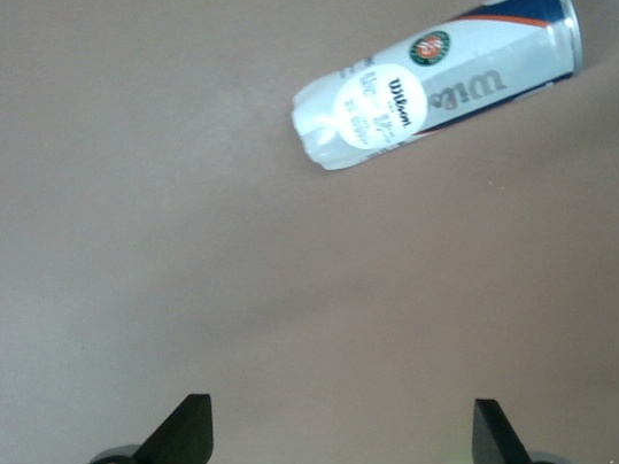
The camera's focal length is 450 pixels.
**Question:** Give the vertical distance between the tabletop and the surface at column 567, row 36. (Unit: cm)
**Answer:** 7.2 centimetres

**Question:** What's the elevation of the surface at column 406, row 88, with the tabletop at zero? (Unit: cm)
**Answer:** 7.4 centimetres

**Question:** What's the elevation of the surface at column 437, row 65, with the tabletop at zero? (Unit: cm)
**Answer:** 7.3 centimetres

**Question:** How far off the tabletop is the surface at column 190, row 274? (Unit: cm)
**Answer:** 0.0 centimetres

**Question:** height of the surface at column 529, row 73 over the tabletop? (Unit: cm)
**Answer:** 6.8 centimetres

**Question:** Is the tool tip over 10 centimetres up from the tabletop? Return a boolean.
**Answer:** True

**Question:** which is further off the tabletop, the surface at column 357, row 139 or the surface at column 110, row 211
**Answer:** The surface at column 357, row 139

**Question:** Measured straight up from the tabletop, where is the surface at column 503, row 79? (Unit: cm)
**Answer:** 7.1 centimetres

